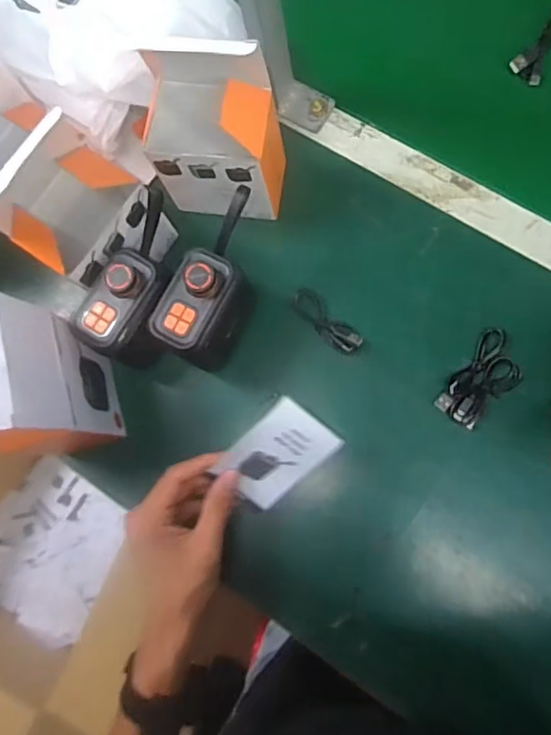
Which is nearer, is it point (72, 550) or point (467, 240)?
point (467, 240)

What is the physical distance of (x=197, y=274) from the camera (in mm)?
434

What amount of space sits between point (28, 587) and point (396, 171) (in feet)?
3.57

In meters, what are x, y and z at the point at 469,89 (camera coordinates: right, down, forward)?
(0.291, -0.416, 0.839)

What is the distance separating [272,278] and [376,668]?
350 mm

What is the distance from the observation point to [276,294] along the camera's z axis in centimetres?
52.0

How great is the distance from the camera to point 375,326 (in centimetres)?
51.0

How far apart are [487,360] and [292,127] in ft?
0.96

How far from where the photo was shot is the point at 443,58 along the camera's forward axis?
0.81 meters

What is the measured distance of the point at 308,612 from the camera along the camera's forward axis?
0.48 m

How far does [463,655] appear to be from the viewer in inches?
18.04

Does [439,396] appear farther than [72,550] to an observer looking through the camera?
No

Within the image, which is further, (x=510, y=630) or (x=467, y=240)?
(x=467, y=240)

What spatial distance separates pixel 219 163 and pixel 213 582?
331 millimetres

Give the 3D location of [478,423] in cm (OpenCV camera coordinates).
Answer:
(17.6, 4.8, 48.6)

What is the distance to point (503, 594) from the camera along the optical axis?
46.3 cm

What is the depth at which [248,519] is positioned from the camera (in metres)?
0.49

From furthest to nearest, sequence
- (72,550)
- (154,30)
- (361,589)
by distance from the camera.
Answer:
(72,550) → (361,589) → (154,30)

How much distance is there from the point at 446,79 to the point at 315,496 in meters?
0.67

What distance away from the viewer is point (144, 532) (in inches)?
16.27

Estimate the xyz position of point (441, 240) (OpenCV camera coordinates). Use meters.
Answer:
(0.153, -0.118, 0.518)

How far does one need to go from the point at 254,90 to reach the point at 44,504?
0.99 meters

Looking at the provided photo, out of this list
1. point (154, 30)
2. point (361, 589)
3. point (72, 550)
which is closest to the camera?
point (154, 30)
